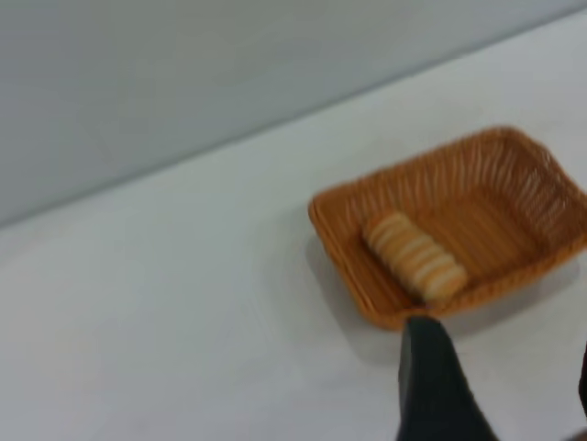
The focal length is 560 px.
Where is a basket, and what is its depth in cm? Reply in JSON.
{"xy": [513, 175], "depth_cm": 72.0}
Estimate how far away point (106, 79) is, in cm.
72.1
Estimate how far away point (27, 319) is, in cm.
68.8
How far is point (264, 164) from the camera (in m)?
0.821
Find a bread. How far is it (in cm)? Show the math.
Pixel: (414, 258)
Opposite edges: (394, 276), (433, 238)
Apparent span = sqrt((433 - 394)**2 + (276 - 238)**2) = 54 px
True span ~ 6.3 cm
Distance = focal length * true span / apparent span = 560 * 6.3 / 54 = 65.3 cm
